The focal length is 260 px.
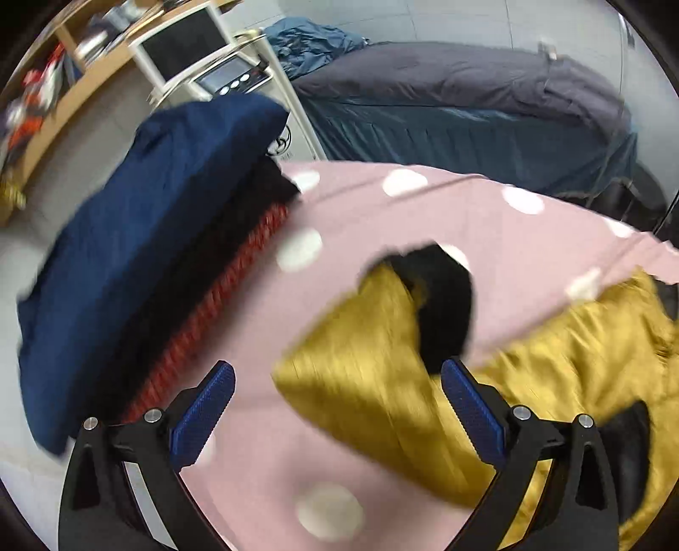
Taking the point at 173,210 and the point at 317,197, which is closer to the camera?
the point at 173,210

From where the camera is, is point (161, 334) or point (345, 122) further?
point (345, 122)

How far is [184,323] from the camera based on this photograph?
30.2 cm

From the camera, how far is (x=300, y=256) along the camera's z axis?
369 mm

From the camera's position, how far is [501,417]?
6.6 cm

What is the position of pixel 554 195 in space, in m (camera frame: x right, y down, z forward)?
(0.748, -0.313, 0.628)

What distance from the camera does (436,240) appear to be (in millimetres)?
310

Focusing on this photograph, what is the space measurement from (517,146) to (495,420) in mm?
888

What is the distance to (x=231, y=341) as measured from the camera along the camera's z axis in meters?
0.34

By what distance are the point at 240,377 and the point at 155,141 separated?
36.3cm

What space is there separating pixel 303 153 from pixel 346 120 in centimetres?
28.2

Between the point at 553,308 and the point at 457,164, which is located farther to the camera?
the point at 457,164

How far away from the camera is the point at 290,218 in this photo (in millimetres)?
421

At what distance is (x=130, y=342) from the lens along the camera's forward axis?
0.24m

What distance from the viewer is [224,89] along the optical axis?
2.109 feet

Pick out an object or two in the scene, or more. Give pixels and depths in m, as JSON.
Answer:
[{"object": "dark cover", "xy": [467, 102], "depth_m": 0.595}]

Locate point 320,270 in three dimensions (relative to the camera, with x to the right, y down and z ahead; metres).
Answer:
(-0.025, -0.020, 0.344)

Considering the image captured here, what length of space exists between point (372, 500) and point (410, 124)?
43.25 inches
